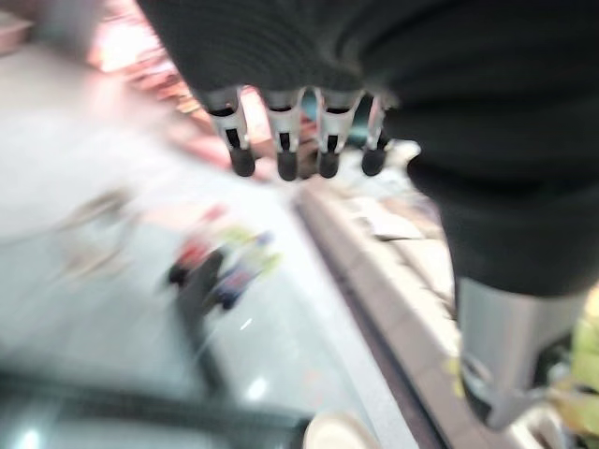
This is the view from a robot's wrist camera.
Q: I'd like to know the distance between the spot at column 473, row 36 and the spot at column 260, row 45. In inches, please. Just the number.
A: 1.5
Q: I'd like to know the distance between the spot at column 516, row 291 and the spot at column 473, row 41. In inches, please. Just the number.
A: 3.4
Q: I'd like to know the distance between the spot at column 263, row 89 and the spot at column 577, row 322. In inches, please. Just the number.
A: 5.5
